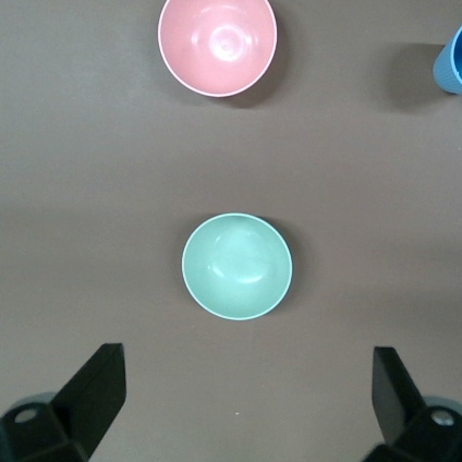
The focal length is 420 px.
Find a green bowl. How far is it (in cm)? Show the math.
Position in the image: (235, 263)
Opposite edges: (182, 266), (291, 266)
Span in pixels = 291 - 182 = 109 px
Real span ≈ 13.7 cm
Distance from the camera = focal length · real span / span in pixels = 420 · 13.7 / 109 = 52.8 cm
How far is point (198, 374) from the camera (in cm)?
59.4
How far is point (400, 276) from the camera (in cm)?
55.1
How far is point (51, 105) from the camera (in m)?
0.55
